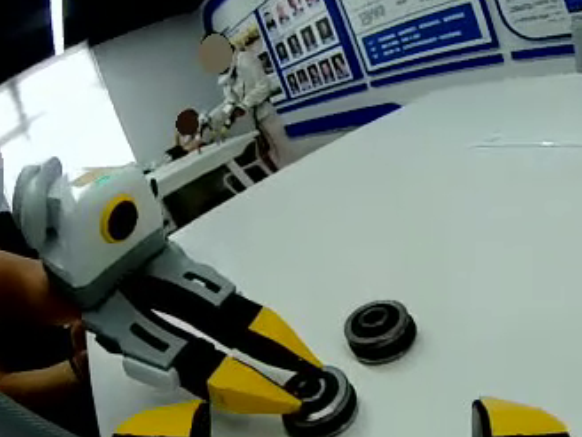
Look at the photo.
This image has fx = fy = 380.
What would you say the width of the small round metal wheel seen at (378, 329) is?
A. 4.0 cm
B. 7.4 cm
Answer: A
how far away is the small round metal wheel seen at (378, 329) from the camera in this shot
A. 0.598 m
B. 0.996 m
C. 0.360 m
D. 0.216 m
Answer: D
